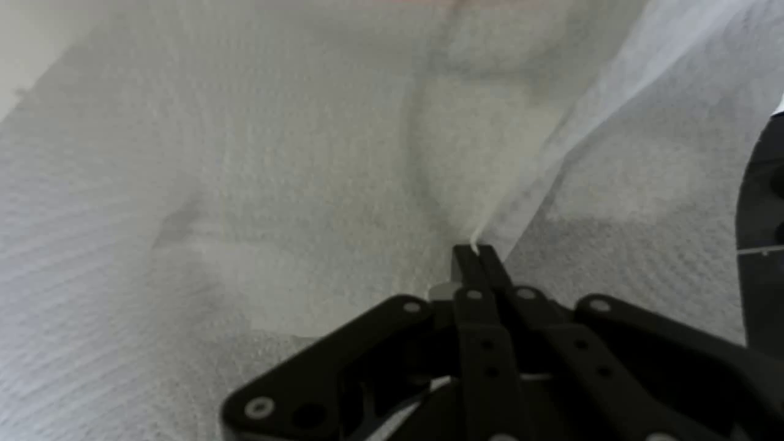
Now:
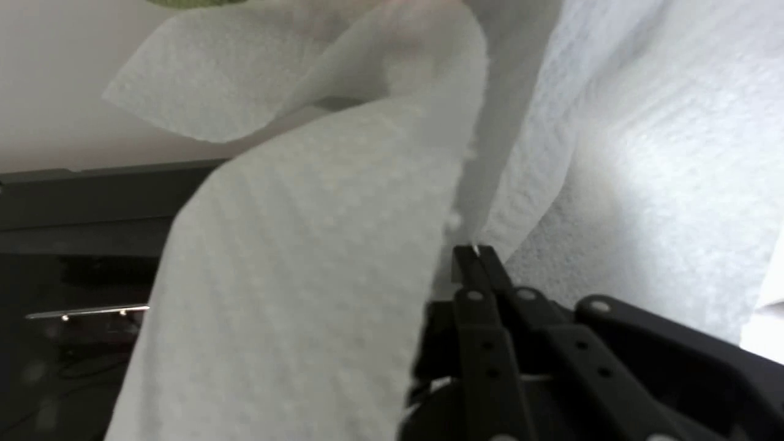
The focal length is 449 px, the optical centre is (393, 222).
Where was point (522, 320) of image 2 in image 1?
on the gripper
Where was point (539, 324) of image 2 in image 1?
on the gripper
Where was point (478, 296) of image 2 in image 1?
on the gripper
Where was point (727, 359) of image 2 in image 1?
on the gripper
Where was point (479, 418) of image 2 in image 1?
on the gripper
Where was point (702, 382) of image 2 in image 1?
on the gripper
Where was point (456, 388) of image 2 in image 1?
on the gripper
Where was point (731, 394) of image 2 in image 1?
on the gripper
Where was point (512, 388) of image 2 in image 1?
on the gripper
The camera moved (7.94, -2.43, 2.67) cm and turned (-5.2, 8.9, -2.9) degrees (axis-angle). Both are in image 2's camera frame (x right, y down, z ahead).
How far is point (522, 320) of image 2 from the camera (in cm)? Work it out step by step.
Match in image 1: it moves with the camera, so can't triangulate
Estimated depth ≈ 11.5 cm
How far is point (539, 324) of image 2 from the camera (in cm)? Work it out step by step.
Match in image 1: it moves with the camera, so can't triangulate
Estimated depth ≈ 10.9 cm
